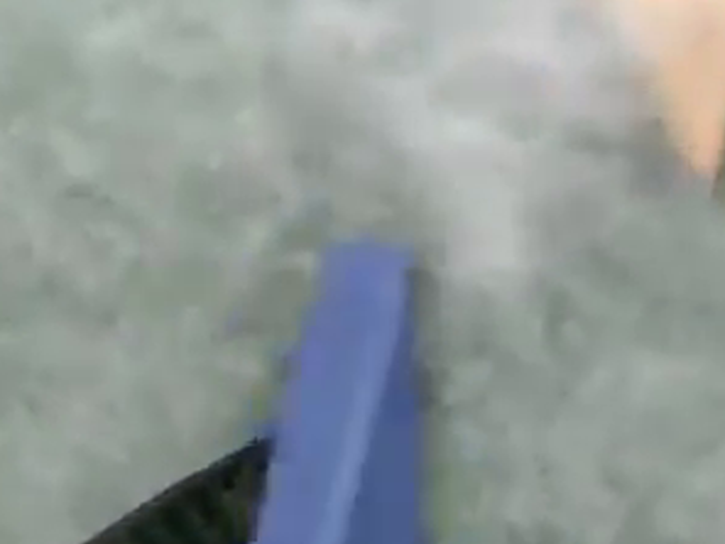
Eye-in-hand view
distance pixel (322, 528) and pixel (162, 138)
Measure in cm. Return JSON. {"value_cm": 3.9}
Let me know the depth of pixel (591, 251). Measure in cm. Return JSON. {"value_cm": 10.4}
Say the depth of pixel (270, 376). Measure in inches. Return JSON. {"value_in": 4.4}
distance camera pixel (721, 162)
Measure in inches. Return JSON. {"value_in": 3.9}
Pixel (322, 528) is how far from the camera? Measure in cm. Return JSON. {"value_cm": 9.9}
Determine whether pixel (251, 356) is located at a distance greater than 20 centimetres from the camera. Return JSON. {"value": false}
